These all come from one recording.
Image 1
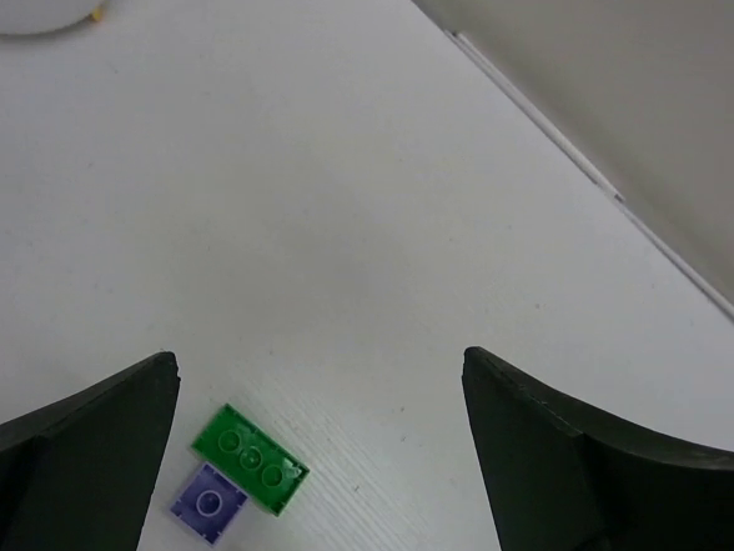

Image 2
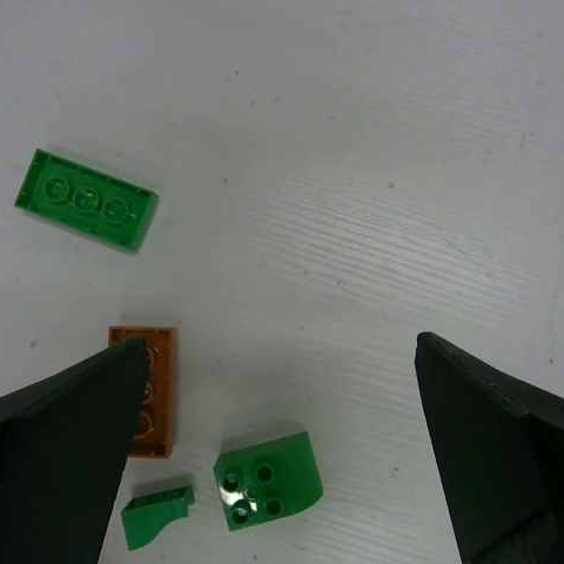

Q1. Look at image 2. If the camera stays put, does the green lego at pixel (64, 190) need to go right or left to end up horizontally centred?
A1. Right

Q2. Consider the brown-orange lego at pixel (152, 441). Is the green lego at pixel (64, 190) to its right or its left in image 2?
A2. Left

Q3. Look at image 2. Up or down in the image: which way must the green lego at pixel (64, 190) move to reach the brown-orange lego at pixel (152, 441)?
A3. Down

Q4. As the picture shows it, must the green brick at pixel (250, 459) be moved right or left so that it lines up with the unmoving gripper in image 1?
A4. Right

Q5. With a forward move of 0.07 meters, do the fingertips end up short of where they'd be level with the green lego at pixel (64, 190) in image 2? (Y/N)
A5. Y

